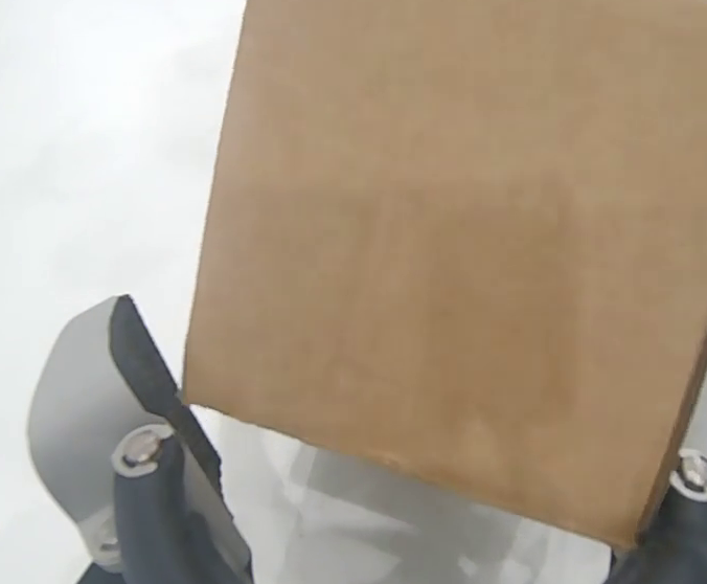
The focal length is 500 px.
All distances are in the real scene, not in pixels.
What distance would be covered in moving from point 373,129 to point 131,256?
0.159 m

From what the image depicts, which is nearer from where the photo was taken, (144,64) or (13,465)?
(13,465)

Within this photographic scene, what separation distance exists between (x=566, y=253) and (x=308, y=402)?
0.049m

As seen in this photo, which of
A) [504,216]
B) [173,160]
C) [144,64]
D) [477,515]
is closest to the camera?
[504,216]

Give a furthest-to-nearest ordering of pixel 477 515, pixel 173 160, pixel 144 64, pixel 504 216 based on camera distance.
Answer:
pixel 144 64 > pixel 173 160 > pixel 477 515 > pixel 504 216

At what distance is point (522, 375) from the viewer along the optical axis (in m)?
0.077

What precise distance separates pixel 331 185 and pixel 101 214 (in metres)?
0.175

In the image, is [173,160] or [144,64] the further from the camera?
[144,64]

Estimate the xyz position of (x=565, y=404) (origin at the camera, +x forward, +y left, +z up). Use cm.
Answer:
(7.5, -3.3, -1.8)

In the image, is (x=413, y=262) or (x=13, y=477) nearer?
(x=413, y=262)

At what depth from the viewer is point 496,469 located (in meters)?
0.078

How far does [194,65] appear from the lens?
29.2 cm

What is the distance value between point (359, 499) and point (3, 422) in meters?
0.118

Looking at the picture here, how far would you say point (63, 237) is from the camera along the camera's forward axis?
0.221 metres

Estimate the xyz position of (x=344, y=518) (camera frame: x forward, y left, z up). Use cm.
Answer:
(14.7, 0.3, -6.7)

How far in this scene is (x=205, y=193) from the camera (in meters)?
0.232

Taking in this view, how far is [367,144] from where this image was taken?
0.083 m

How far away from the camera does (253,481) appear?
155 millimetres

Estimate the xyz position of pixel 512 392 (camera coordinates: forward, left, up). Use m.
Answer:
(0.077, -0.025, -0.016)

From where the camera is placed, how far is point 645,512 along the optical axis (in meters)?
0.070

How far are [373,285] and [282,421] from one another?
2.8 centimetres

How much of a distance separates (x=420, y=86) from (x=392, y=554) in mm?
123

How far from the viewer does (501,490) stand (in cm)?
7.8
